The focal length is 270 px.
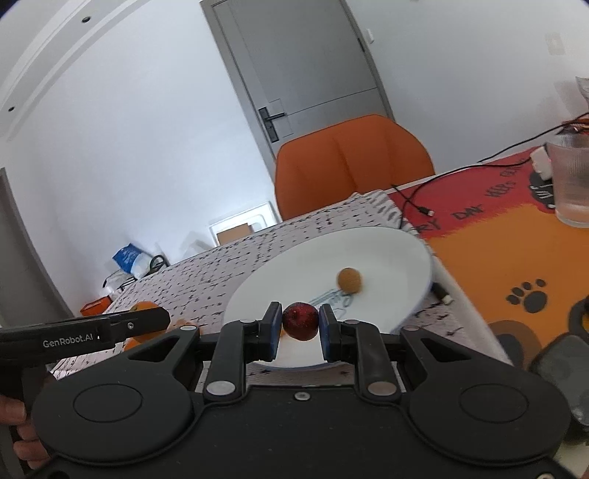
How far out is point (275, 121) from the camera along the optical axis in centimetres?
160.1

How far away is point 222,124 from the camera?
5.253 ft

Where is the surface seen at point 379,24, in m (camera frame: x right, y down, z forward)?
(0.408, -1.159, 1.068)

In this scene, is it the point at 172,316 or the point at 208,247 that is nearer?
the point at 172,316

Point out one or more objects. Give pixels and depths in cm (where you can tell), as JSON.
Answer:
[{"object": "ribbed glass", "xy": [572, 181]}, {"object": "brown fruit", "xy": [350, 280], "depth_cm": 26.6}, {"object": "black cable", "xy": [419, 208]}, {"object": "dark red fruit", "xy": [301, 321], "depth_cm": 12.2}]

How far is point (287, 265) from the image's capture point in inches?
13.11

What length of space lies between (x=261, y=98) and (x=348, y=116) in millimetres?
554

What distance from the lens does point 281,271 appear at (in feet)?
1.077

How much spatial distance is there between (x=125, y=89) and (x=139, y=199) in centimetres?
85.2

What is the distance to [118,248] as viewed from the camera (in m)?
1.925

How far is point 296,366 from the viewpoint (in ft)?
0.555

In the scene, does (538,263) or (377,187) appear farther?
(377,187)

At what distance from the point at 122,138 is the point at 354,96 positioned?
65.17 inches

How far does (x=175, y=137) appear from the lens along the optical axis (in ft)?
5.310

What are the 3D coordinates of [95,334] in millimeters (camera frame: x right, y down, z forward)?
(-126, 55, 125)

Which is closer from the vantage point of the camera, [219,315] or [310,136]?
[219,315]

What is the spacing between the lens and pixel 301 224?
527 millimetres

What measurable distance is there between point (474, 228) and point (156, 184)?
1.960 m
